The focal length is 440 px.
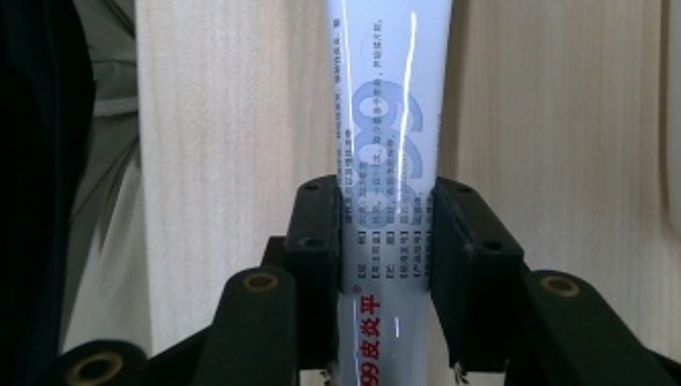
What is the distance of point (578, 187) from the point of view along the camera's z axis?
13.0 cm

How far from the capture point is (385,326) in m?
0.086

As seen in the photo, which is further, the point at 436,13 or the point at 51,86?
the point at 51,86

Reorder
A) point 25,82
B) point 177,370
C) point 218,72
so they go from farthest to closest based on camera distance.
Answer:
point 25,82 > point 218,72 > point 177,370

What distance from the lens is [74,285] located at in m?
0.214

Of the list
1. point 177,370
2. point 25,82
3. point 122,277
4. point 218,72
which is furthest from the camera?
point 122,277

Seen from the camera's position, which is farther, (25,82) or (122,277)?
(122,277)

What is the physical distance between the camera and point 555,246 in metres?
0.131

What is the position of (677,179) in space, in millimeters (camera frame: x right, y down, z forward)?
(94, -4, 122)

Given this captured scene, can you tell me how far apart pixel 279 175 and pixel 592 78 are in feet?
0.315

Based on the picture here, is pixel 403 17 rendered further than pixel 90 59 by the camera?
No

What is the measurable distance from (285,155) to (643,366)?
9.9 cm

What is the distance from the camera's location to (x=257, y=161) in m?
0.131

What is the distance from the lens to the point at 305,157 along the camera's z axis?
0.131 m

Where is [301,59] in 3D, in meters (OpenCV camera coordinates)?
(-0.011, -0.039, 0.128)

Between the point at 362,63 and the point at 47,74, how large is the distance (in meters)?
0.170

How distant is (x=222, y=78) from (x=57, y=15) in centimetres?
12.3

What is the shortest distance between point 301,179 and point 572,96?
8.3 centimetres

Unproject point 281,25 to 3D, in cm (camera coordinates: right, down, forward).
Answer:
(-1.7, -4.9, 12.8)

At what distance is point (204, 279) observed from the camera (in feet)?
0.441

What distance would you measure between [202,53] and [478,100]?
0.082 m

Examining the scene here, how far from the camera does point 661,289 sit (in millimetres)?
132

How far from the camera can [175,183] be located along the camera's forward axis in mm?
132
